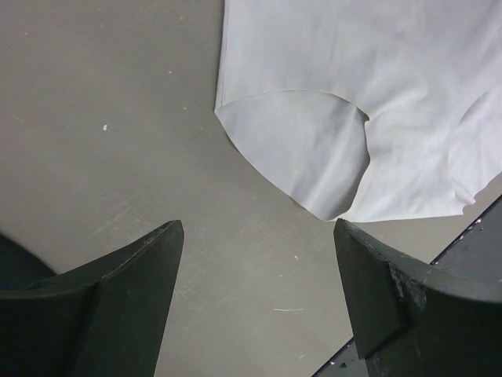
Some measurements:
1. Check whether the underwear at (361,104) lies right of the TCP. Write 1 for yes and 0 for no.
1
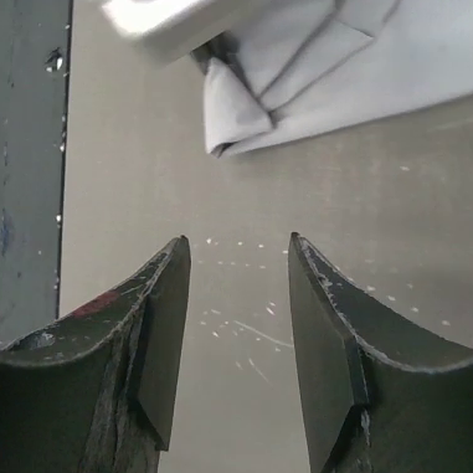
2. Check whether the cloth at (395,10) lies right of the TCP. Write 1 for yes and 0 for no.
1
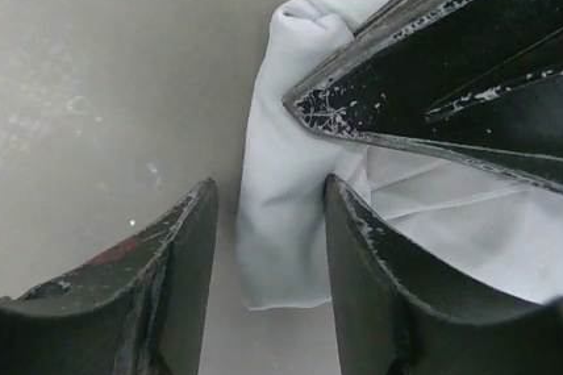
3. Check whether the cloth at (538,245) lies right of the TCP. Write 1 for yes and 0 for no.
1
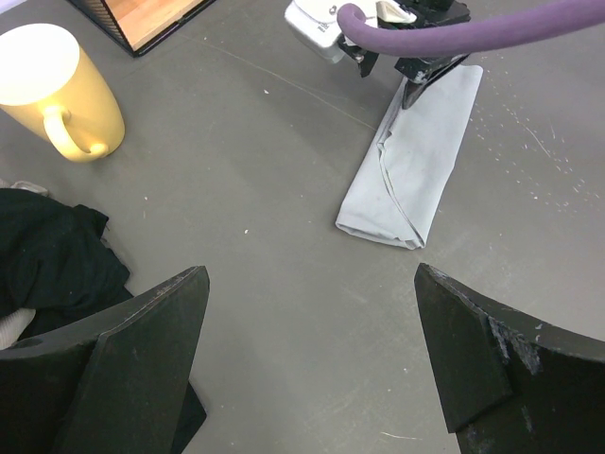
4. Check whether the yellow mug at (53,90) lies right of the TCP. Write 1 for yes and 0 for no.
0
